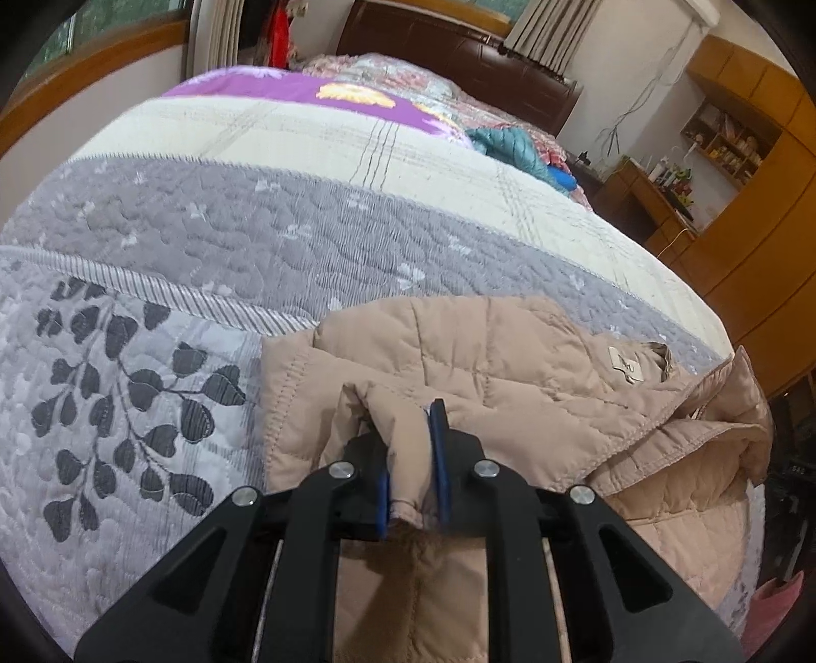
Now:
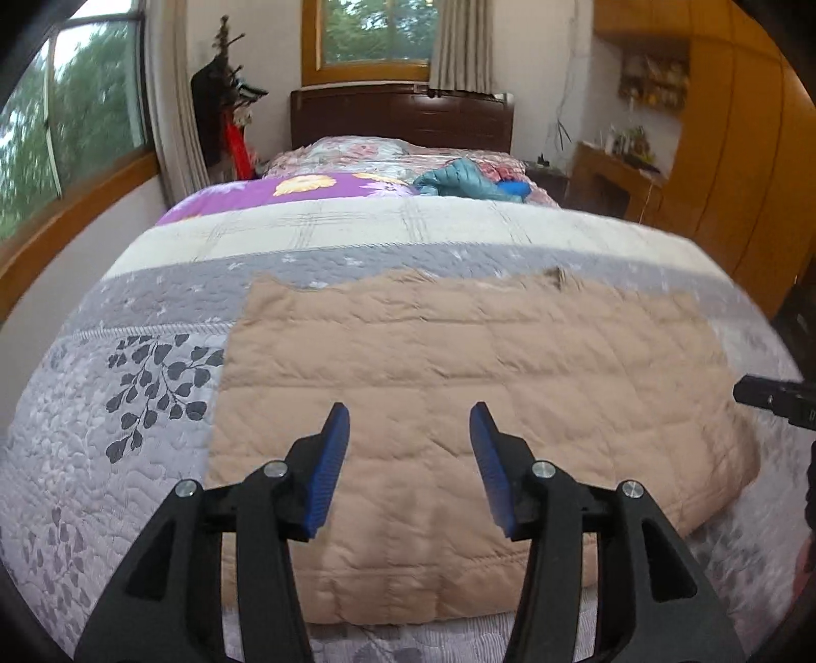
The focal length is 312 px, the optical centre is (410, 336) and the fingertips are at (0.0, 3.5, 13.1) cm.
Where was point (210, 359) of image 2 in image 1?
[212, 385]
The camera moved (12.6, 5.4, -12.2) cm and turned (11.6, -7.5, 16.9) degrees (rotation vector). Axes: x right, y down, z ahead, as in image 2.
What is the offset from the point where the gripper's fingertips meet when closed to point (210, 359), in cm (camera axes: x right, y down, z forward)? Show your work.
Match in image 1: (212, 385)
Lens distortion: noticeable, but triangulation still works here
Without the rotation = (212, 385) rotated by (-11.6, 7.5, -16.9) degrees = (285, 497)
Disparity in y = 497 - 359 = 138 px
Pixels from centre = 497 - 336 = 161 px
Depth = (focal length * move down - pixels from centre * move ahead) / disparity = (312 * 5.4 - 161 * (-12.2)) / 138 = (1684.8 - (-1964.2)) / 138 = 3649 / 138 = 26.4 cm
Right of the camera ≈ -19.9 cm
Down from the camera ≈ 2.4 cm
Offset = (right, down, depth) - fingertips = (-19.9, 2.4, 26.4) - (0.0, 3.5, 13.1) = (-19.9, -1.1, 13.3) cm
Would the fingertips close on that exact spot? no
